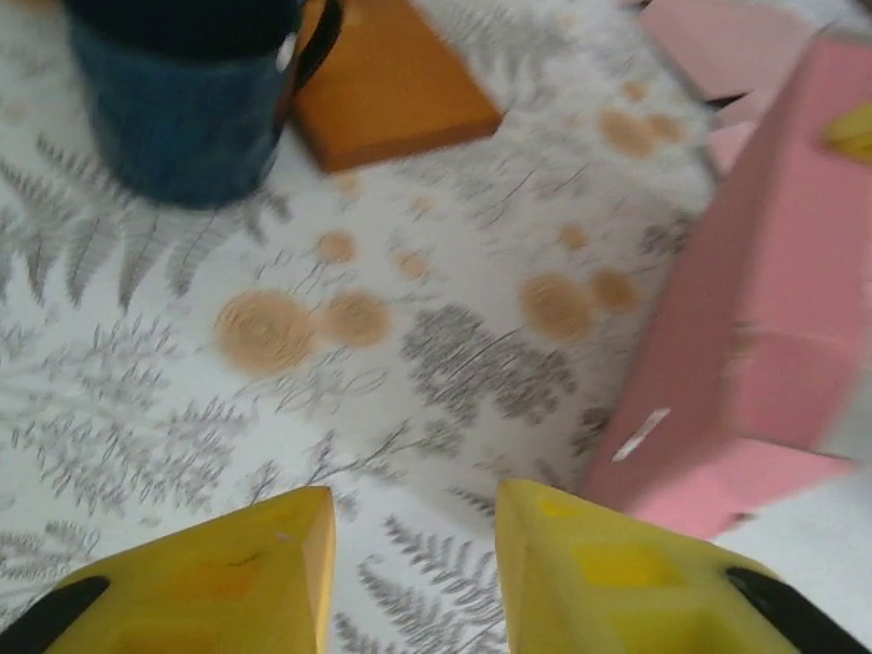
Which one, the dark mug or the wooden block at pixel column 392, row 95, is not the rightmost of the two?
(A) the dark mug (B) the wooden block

(A) the dark mug

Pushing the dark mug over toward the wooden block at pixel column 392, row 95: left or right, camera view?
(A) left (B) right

(B) right

